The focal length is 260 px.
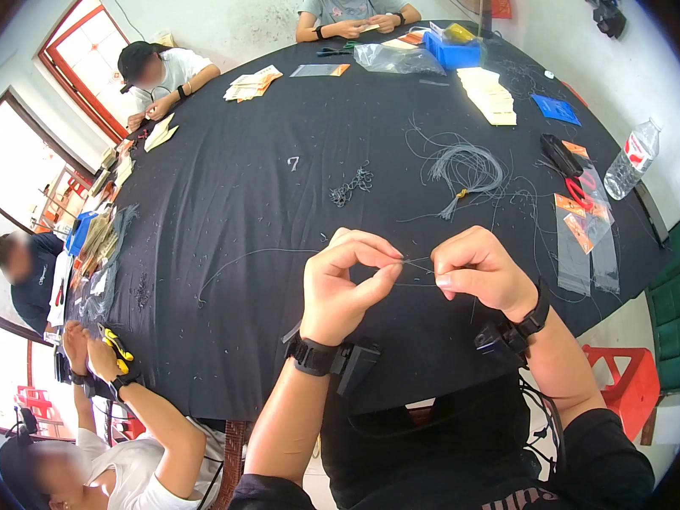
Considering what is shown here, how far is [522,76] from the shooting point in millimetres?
489

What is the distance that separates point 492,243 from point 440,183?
20.9 centimetres

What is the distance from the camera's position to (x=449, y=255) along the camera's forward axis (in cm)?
22.0

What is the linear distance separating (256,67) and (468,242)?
3.246 ft

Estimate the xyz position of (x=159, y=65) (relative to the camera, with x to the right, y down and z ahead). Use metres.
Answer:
(-0.762, -0.818, 0.680)

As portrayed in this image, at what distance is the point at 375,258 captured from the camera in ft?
0.770

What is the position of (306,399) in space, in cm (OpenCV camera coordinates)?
(-3.5, 15.3, 24.4)

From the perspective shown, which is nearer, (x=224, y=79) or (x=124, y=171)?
(x=124, y=171)

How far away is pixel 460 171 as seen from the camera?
0.389 m

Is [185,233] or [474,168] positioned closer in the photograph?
[474,168]

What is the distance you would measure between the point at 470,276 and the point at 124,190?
0.987 meters

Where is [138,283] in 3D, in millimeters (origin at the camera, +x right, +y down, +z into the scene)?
(-450, 63, 452)

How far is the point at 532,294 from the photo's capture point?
8.36 inches

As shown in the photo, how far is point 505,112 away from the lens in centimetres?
41.2

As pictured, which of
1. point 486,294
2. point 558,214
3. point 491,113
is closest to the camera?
point 486,294

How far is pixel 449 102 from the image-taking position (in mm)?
468

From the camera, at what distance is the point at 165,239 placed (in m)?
0.477

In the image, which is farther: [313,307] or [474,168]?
[474,168]

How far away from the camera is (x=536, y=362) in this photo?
0.729ft

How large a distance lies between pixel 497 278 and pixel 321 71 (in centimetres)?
72.5

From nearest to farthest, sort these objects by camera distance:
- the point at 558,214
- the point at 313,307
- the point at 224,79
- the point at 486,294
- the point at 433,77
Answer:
the point at 486,294, the point at 313,307, the point at 558,214, the point at 433,77, the point at 224,79

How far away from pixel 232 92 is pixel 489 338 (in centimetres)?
90.3

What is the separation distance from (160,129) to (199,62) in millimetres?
387
